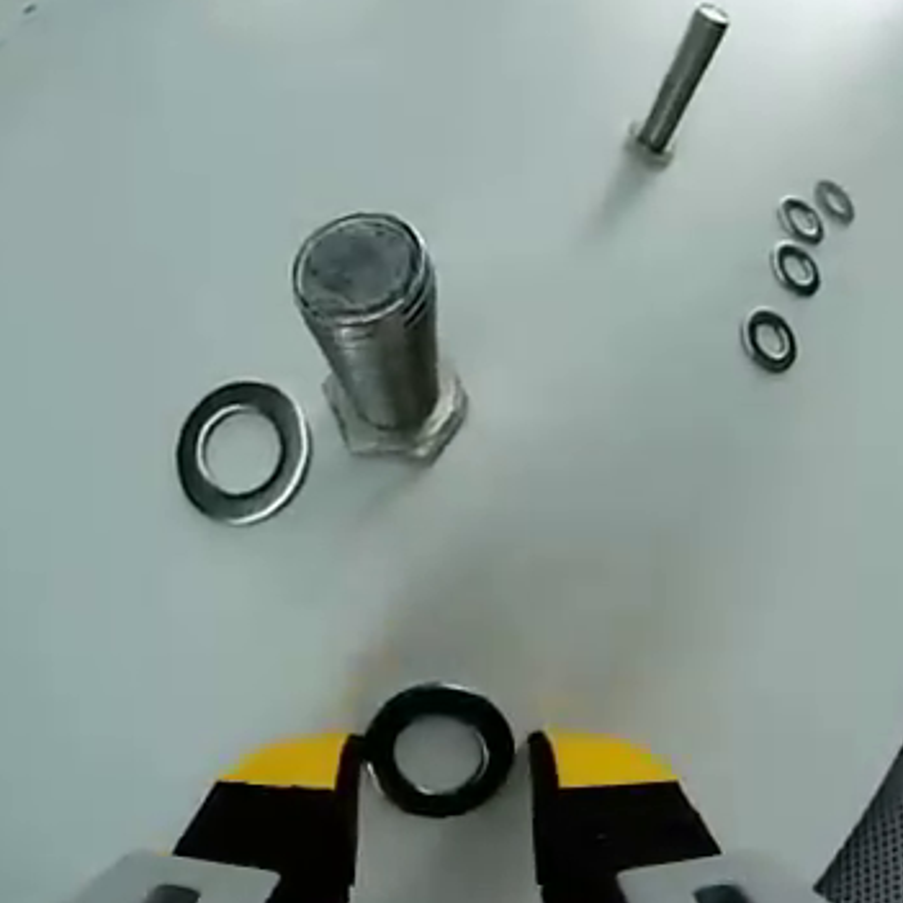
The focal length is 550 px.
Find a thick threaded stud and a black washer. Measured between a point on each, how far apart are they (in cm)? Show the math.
Thick threaded stud: pixel (366, 330), depth ≈ 6.9 cm
Black washer: pixel (441, 752), depth ≈ 12.4 cm
Difference in the image plane ≈ 8.6 cm
Depth difference = 12.4 - 6.9 = 5.5 cm
Distance = sqrt(difference in the image plane^2 + depth difference^2) = sqrt(8.6^2 + 5.5^2) = 10.2 cm
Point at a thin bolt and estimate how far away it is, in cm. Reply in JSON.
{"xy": [675, 86], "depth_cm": 11.1}
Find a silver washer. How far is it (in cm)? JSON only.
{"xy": [240, 451], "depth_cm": 13.3}
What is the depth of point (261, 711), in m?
0.125
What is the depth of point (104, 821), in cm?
12.0
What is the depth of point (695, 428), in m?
0.133
